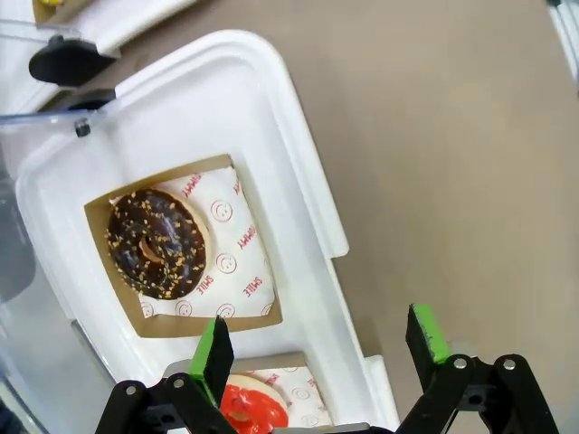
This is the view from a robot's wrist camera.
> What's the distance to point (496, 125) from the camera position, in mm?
Close to 210mm.
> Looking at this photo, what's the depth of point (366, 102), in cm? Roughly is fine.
Roughly 22cm from the viewpoint.
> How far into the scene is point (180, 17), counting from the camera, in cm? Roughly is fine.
22cm, roughly.
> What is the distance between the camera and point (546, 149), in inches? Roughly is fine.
Looks like 8in.
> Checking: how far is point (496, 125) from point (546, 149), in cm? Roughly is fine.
Estimated: 6cm.
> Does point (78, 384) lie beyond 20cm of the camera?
Yes.
